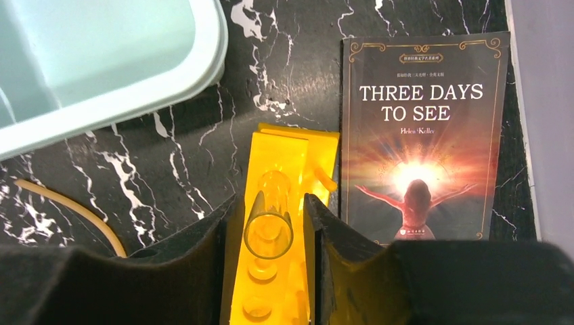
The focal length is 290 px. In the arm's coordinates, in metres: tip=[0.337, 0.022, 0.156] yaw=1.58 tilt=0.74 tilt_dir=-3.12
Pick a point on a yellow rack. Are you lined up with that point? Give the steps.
Yellow rack: at (298, 152)
Spot straight below the gripper: (275, 182)
Offset right in the picture ≈ 0.015 m
Offset up in the picture ≈ 0.020 m
Picture right, in the arm's axes = (cos(yaw), sin(yaw)) = (cos(1.58), sin(1.58)) = (-0.009, 1.000)
Picture up, in the arm's axes = (-sin(yaw), cos(yaw)) = (-1.000, -0.009)
Move = offset right × picture right + offset up × picture up = 0.015 × (-0.009, 1.000) + 0.020 × (-1.000, -0.009) = (-0.020, 0.015) m
Target = tip + move = (0.337, 0.022) + (-0.020, 0.015) = (0.317, 0.037) m
Distance to move = √((-0.020)² + 0.015²) = 0.025 m
Lined up (within 0.02 m)? 0.025 ≥ 0.02, so no
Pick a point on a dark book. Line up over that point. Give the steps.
Dark book: at (423, 136)
Spot straight below the gripper: (275, 182)
Offset right in the picture ≈ 0.137 m
Offset up in the picture ≈ 0.028 m
Picture right, in the arm's axes = (cos(yaw), sin(yaw)) = (cos(1.58), sin(1.58)) = (-0.009, 1.000)
Picture up, in the arm's axes = (-sin(yaw), cos(yaw)) = (-1.000, -0.009)
Move = offset right × picture right + offset up × picture up = 0.137 × (-0.009, 1.000) + 0.028 × (-1.000, -0.009) = (-0.029, 0.137) m
Target = tip + move = (0.337, 0.022) + (-0.029, 0.137) = (0.308, 0.159) m
Distance to move = √((-0.029)² + 0.137²) = 0.140 m
Already lined up (within 0.02 m)? 0.140 ≥ 0.02, so no
